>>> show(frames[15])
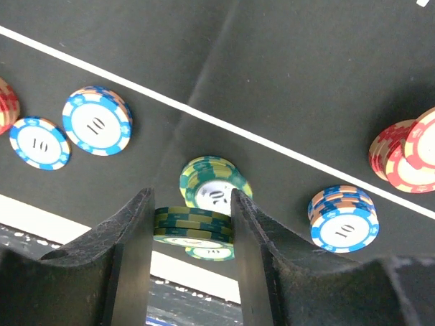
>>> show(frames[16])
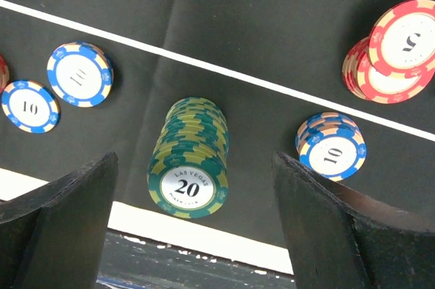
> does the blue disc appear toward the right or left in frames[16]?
Left.
